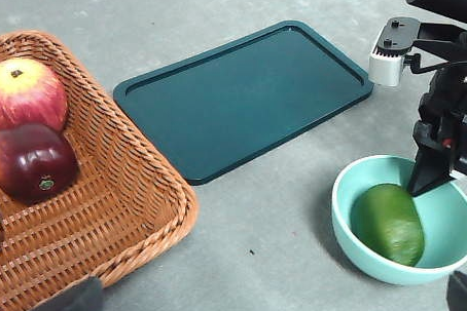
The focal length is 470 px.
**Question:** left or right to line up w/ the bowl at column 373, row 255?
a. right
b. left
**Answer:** a

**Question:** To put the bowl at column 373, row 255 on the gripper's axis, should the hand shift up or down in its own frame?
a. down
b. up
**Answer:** a

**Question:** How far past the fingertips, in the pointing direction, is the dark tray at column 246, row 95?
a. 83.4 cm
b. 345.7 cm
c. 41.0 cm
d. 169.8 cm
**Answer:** c

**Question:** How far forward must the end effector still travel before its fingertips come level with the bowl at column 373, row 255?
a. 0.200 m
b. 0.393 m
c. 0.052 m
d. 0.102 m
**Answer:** a

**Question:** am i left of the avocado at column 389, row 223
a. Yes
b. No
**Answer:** a

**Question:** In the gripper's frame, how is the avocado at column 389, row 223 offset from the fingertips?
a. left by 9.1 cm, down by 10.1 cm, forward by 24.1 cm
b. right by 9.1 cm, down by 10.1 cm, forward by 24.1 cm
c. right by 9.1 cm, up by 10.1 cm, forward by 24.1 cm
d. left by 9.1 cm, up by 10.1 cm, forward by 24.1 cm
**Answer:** b

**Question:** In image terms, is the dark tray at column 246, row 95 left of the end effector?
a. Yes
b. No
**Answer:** a

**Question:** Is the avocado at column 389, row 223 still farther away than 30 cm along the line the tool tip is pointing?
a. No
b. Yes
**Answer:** a

